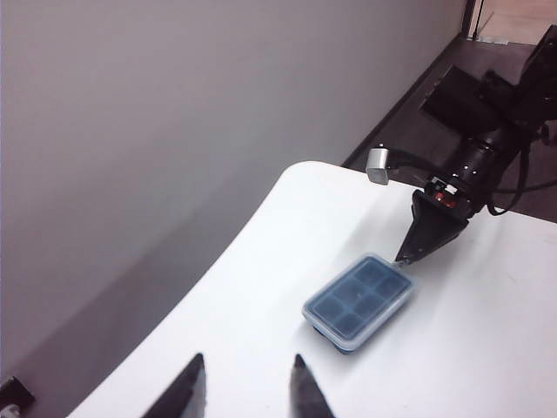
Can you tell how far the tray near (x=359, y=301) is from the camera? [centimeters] Around 40.5 cm
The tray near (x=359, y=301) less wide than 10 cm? Yep
